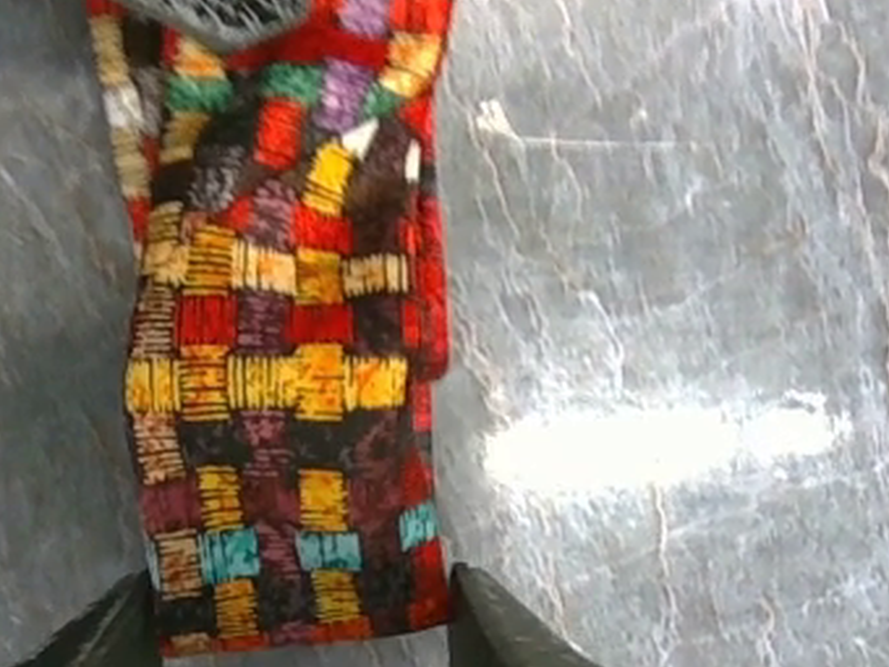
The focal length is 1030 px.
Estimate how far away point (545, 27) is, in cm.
13.9
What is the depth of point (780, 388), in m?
0.152
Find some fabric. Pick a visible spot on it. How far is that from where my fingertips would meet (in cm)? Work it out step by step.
Where the fingertips would meet: pixel (304, 596), depth ~ 14.9 cm
Fabric: pixel (275, 163), depth ~ 12.2 cm
Ahead = object depth - fingertip depth = 12.2 - 14.9 = -2.7 cm
Right of the fingertips ~ -0.3 cm
Down from the fingertips ~ -5.5 cm
Total distance = sqrt(ahead**2 + right**2 + down**2) = sqrt((-2.7)**2 + (-0.3)**2 + (-5.5)**2) = 6.1 cm
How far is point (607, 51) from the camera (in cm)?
14.0
